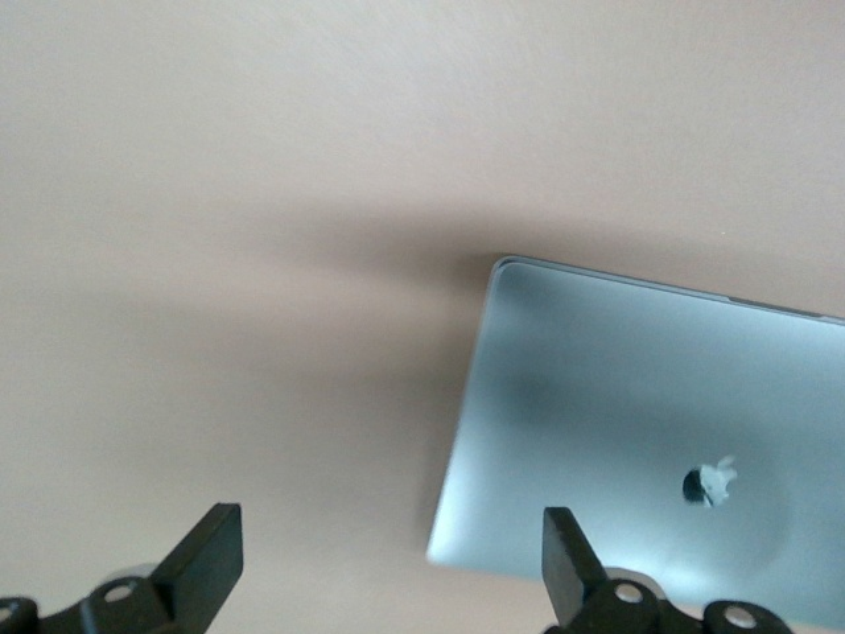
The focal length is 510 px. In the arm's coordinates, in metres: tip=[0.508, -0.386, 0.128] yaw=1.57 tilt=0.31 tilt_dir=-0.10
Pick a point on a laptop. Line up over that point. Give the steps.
Laptop: pixel (635, 437)
Going straight down, the gripper lands at: (415, 341)
Gap right in the image ~ 0.128 m
Gap up in the image ~ -0.058 m
Image right, in the arm's axes = (cos(yaw), sin(yaw)) = (cos(1.57), sin(1.57)) = (0.001, 1.000)
Image up, in the arm's axes = (-sin(yaw), cos(yaw)) = (-1.000, 0.001)
Move = gap right * image right + gap up * image up = 0.128 * (0.001, 1.000) + (-0.058) * (-1.000, 0.001) = (0.058, 0.128) m
Goal = tip + move = (0.508, -0.386) + (0.058, 0.128) = (0.566, -0.258) m
Length of the move = sqrt(0.058**2 + 0.128**2) = 0.141 m
Lined up already (within 0.02 m)? 0.141 >= 0.02, so no
